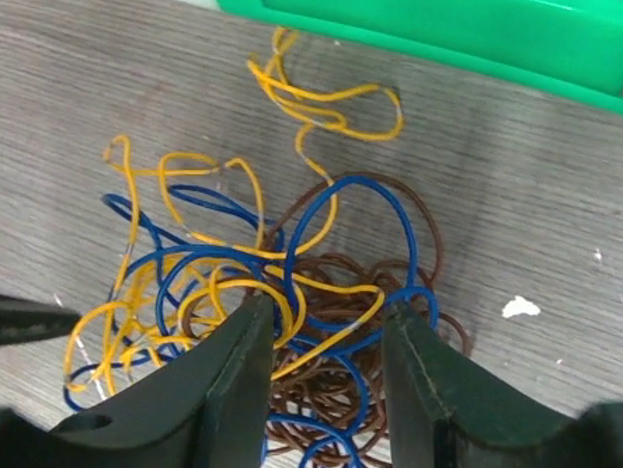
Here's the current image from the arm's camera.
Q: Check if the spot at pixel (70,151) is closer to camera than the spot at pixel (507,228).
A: No.
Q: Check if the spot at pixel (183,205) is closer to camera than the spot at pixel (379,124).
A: No.
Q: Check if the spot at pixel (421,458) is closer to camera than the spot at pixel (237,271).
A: Yes.
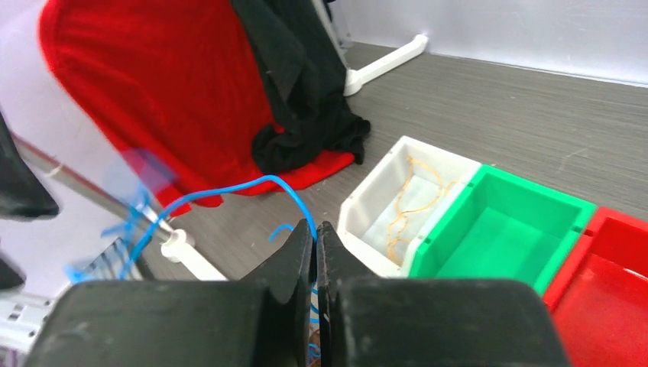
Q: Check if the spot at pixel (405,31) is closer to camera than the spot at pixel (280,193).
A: No.
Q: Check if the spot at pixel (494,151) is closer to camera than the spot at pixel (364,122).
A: Yes.
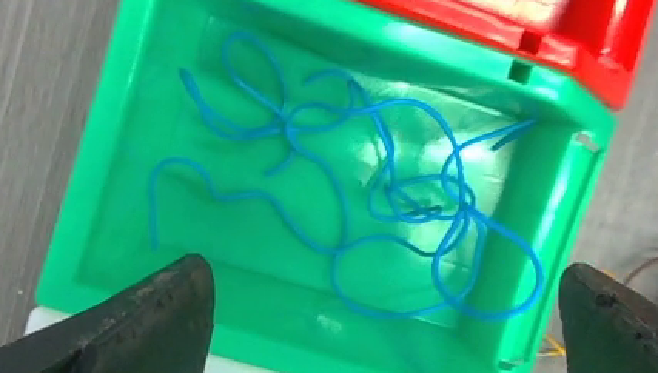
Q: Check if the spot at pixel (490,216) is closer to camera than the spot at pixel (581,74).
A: No.
